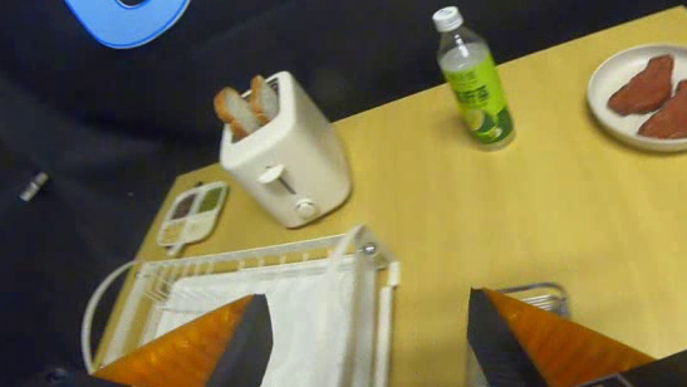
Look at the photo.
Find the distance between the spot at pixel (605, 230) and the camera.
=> ~34.8 centimetres
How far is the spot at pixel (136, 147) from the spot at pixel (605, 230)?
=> ~102.6 centimetres
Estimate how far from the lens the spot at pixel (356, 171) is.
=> ~62.8 centimetres
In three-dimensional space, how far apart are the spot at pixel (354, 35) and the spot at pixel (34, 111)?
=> ~89.0 centimetres
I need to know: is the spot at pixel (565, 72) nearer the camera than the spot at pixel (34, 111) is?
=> Yes
